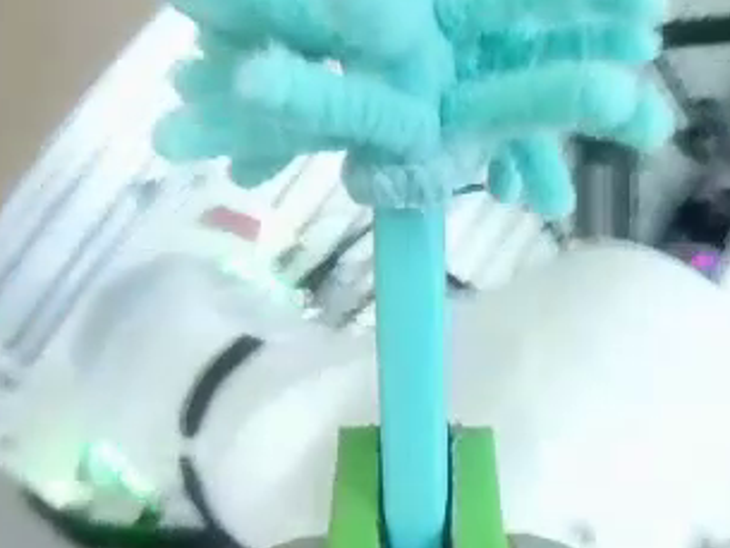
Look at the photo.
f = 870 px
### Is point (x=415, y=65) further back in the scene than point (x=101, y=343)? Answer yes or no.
No.

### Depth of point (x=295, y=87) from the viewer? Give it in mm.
Roughly 93mm from the viewpoint.

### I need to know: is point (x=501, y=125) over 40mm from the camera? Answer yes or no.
Yes.

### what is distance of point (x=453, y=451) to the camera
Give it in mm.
I'd estimate 137mm.

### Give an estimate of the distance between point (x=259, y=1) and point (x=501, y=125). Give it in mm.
I get 33mm.

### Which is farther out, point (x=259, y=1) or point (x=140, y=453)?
Probably point (x=140, y=453).

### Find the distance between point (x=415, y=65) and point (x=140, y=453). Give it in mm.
I'd say 466mm.

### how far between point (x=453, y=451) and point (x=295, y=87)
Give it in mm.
Approximately 69mm.

